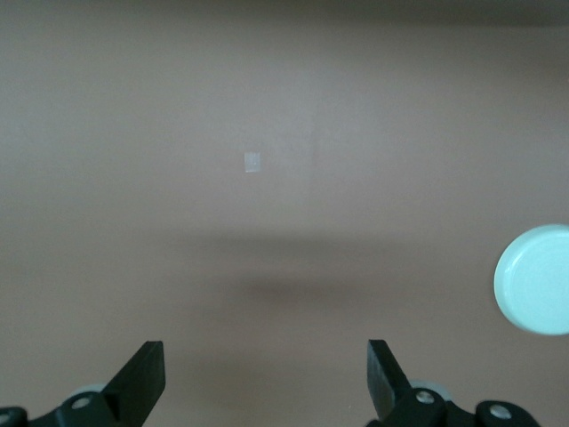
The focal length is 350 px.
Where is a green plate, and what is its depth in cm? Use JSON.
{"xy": [535, 280], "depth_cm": 53.2}
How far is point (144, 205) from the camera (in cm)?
54.9
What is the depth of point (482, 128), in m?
0.525
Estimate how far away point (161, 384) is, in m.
0.150
